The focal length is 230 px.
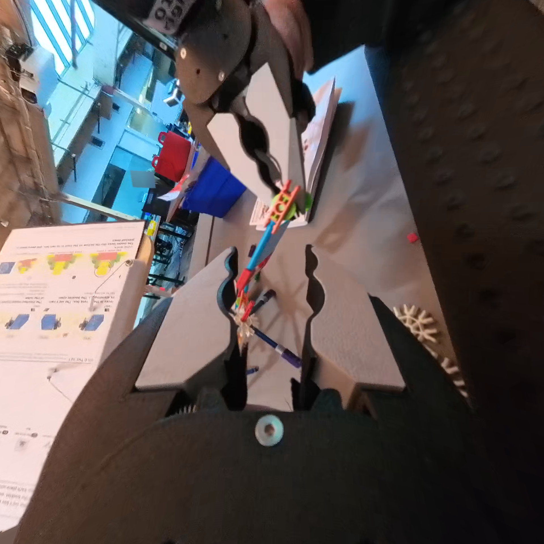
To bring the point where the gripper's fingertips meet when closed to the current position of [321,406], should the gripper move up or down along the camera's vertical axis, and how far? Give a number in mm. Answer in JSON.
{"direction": "down", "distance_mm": 49}

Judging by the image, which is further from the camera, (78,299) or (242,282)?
(78,299)

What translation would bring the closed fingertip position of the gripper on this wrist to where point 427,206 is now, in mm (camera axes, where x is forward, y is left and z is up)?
(14, -113, 32)

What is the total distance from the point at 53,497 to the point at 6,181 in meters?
7.034

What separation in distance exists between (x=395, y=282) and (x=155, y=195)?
3.610 meters

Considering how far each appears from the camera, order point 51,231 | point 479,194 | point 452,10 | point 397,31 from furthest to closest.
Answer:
point 51,231, point 397,31, point 452,10, point 479,194

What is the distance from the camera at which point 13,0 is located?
2839 millimetres

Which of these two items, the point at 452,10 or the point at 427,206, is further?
the point at 452,10

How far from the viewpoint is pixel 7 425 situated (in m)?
0.296

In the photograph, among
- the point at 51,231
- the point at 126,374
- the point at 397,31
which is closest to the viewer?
the point at 126,374

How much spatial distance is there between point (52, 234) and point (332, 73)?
559mm

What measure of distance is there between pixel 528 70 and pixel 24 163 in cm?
713.5

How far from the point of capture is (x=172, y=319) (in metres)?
0.082

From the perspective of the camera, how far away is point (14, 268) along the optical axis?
0.403m

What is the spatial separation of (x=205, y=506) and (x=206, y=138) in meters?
0.215

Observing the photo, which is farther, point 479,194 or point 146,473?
point 479,194

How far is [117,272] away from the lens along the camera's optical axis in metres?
0.371

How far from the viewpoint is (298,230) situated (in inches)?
12.55

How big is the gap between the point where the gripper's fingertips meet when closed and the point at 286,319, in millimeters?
158

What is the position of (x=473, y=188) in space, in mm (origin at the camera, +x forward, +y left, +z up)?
(143, -127, 52)

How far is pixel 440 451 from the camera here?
0.049 m

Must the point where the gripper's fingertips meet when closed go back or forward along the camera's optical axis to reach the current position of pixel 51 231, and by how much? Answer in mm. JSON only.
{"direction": "forward", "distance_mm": 272}

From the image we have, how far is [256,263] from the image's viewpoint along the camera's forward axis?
18.5 centimetres

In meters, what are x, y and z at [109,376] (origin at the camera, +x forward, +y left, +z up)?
(0.064, 0.045, -0.029)

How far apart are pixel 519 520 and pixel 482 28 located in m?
0.298

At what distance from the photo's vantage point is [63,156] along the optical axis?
4.776m

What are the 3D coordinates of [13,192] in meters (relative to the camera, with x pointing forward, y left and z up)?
(4.654, 5.278, 1.615)
